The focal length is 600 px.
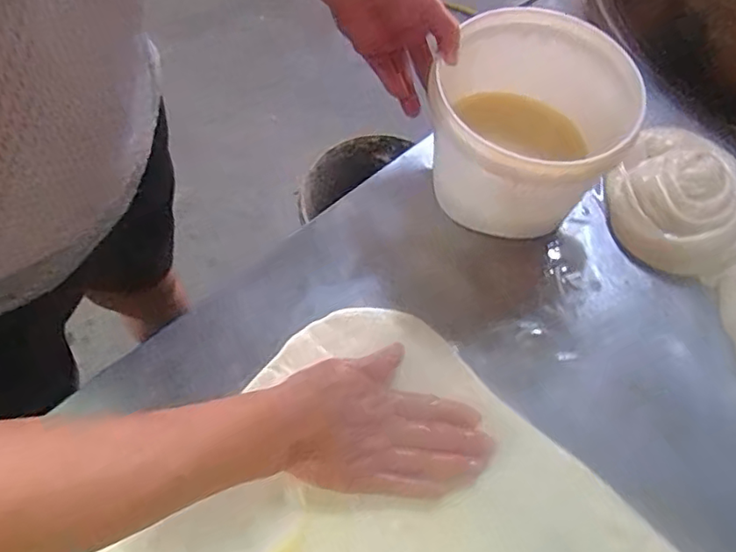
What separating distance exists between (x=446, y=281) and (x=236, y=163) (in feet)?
4.19

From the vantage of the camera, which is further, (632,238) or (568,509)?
(632,238)

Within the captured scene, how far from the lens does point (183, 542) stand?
19.50 inches

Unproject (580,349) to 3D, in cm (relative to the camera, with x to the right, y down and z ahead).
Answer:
(20.8, 7.1, 58.1)

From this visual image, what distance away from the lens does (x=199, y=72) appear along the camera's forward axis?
1.72m

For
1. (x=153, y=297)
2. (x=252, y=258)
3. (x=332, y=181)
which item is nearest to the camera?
(x=153, y=297)

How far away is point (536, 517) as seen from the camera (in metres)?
0.50

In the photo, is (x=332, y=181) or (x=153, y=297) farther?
(x=332, y=181)

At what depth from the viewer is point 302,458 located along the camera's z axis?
17.96 inches

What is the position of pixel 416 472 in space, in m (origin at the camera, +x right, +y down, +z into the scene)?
(0.040, 0.162, 0.501)

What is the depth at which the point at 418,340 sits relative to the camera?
55.2 cm

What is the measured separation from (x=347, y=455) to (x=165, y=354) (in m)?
0.21

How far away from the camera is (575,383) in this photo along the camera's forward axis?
568 millimetres

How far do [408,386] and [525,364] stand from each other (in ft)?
0.42

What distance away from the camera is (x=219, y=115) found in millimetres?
1743

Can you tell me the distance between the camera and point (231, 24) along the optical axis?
1.72 metres

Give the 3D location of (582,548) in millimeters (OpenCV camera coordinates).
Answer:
(176, 222, 494)

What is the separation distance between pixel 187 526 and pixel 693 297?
1.709 feet

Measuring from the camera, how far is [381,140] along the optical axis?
1.21 meters

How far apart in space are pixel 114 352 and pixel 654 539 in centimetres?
121.7

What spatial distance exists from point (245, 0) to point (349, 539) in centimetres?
161.7

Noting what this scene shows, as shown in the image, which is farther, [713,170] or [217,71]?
[217,71]

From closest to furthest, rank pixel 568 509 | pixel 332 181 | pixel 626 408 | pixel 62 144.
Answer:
pixel 62 144 → pixel 568 509 → pixel 626 408 → pixel 332 181
